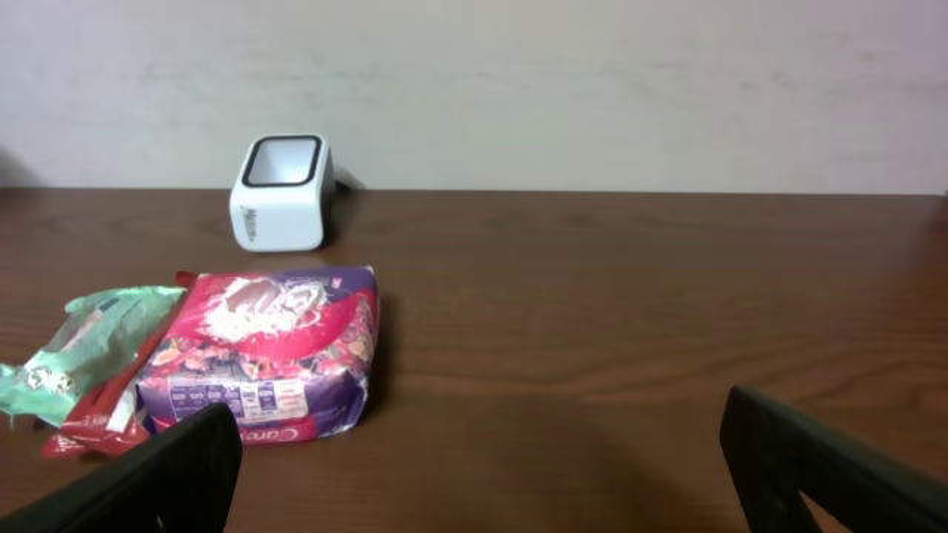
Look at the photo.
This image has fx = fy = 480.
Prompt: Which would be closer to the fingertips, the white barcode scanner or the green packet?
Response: The green packet

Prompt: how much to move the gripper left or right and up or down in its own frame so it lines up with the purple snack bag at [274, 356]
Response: 0.112 m to the left / 0.090 m down

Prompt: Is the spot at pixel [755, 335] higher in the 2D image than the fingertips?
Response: Yes

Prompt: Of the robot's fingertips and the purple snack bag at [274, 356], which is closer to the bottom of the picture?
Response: The robot's fingertips

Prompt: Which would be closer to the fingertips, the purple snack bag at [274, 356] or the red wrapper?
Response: The purple snack bag

